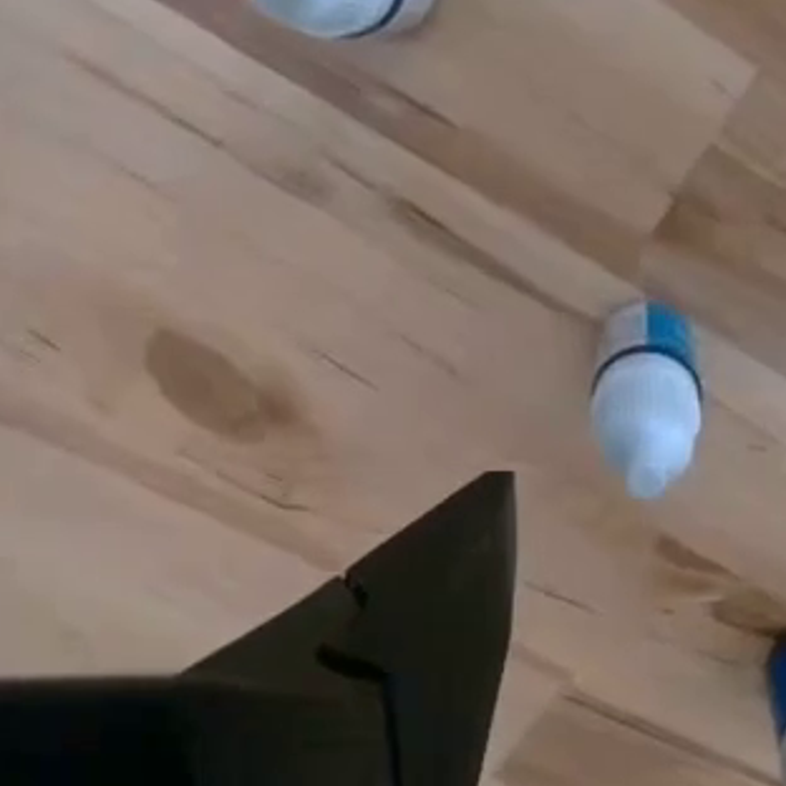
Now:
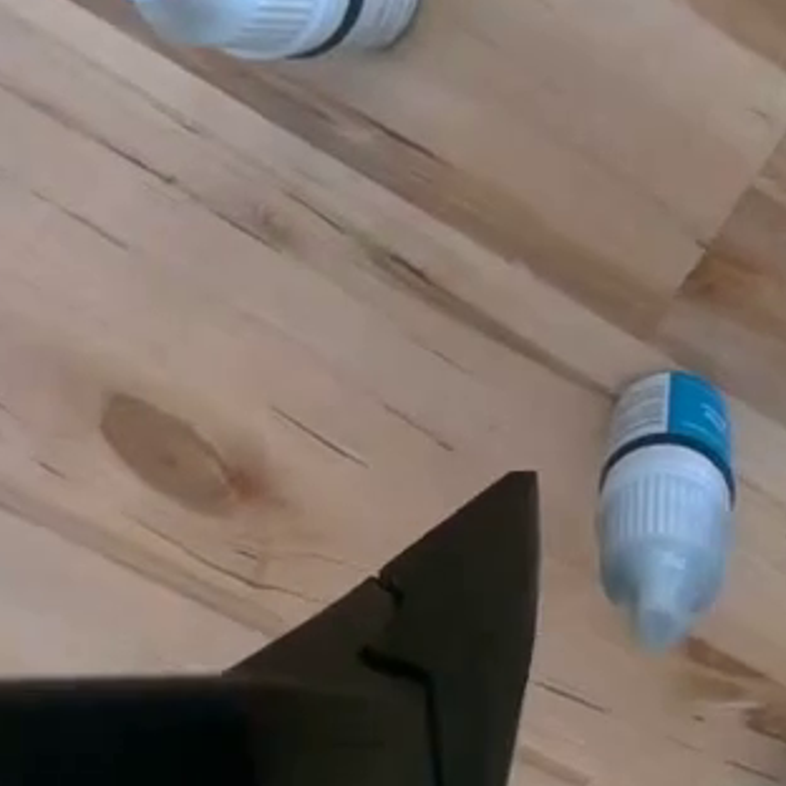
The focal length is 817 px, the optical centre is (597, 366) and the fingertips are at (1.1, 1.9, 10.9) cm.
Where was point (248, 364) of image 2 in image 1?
[279, 303]
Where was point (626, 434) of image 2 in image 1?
[612, 348]
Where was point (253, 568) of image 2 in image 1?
[280, 490]
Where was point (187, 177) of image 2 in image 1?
[234, 141]
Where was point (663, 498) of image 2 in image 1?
[644, 398]
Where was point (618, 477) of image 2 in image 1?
[607, 380]
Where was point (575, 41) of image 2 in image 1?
[567, 26]
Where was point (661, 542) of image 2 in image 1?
[640, 438]
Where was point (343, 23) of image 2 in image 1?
[391, 9]
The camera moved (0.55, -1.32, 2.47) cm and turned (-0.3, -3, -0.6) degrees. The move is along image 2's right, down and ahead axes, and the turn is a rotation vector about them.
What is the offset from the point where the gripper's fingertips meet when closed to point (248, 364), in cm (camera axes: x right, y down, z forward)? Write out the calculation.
In image 1: (279, 303)
Lens distortion: small
With the camera's turn undone = (279, 303) rotated by (0.3, 3, 0.6) degrees = (328, 297)
Parallax in x = 328 - 248 = 80 px
Pixels from centre = 328 - 597 = -269 px
Depth = (focal length · move right - pixels from centre · move ahead) / parallax = (817 · 0.55 - (-269) · 2.47) / 80 = (449.35 - (-664.43)) / 80 = 1113.78 / 80 = 13.9 cm
Right of the camera = (x - centre x) · depth / focal length = (248 - 597) · 13.9 / 817 = -5.9 cm
Down from the camera = (y - centre y) · depth / focal length = (364 - 366) · 13.9 / 817 = 0.0 cm
Offset = (right, down, depth) - fingertips = (-5.9, 0.0, 13.9) - (1.1, 1.9, 10.9) = (-7.0, -1.9, 3.0) cm
Would closing now pinch that exact spot? no
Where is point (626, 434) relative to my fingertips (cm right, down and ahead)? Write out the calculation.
In image 1: (612, 348)
Lens distortion: small
With the camera's turn undone = (612, 348) rotated by (0.3, 3, 0.6) degrees = (655, 344)
Parallax in y = 344 - 434 = -90 px
Pixels from centre = 344 - 366 = -22 px
Depth = (focal length · move down - pixels from centre · move ahead) / parallax = (817 · (-1.32) - (-22) · 2.47) / (-90) = (-1078.44 - (-54.34)) / (-90) = -1024.1 / (-90) = 11.4 cm
Right of the camera = (x - centre x) · depth / focal length = (626 - 597) · 11.4 / 817 = 0.4 cm
Down from the camera = (y - centre y) · depth / focal length = (434 - 366) · 11.4 / 817 = 0.9 cm
Offset = (right, down, depth) - fingertips = (0.4, 0.9, 11.4) - (1.1, 1.9, 10.9) = (-0.7, -1.0, 0.5) cm
Would closing now pinch that exact spot? maybe
